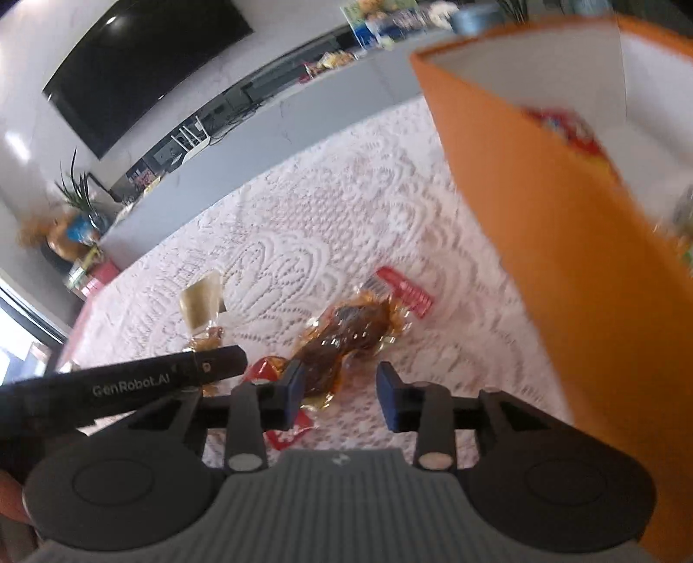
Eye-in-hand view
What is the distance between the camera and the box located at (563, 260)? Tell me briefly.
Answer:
Along the camera's viewing axis, the box located at (563, 260) is 90 mm out.
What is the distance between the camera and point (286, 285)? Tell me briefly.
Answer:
Along the camera's viewing axis, point (286, 285) is 272 mm out.
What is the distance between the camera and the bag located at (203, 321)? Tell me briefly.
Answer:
Along the camera's viewing axis, the bag located at (203, 321) is 191 mm out.
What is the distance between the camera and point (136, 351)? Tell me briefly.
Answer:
Along the camera's viewing axis, point (136, 351) is 338 mm out.
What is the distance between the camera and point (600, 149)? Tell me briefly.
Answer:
Along the camera's viewing axis, point (600, 149) is 162 mm out.
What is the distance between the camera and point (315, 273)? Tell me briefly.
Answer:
Along the camera's viewing axis, point (315, 273) is 264 mm out.
